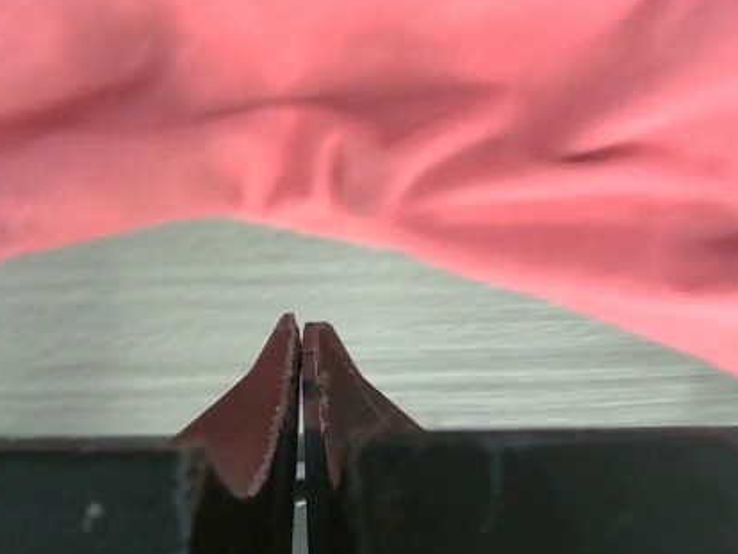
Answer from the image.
**What is the distance between the camera and the point at (425, 120)? Measure in inches. No need to be exact.**
8

**What's the depth of the point at (155, 104) in this frame? Measure in inches. No need to be exact.**
8

**How far is the point at (403, 360) from me, looking through this camera? Measure in inches. No need to be exact.**
10

**Say how far the point at (403, 360) is from the point at (34, 105). Measure in inches. No need to be exact.**
6

**In this picture, how far from the camera is the point at (567, 187)? Measure in inches. No need to be exact.**
8

